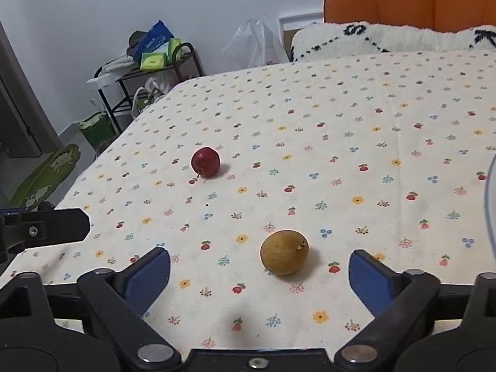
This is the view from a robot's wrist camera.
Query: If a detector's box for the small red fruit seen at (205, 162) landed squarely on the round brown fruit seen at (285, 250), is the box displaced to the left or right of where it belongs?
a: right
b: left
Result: a
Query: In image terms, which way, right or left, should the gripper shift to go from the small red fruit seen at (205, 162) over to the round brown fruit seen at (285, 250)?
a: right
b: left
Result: a
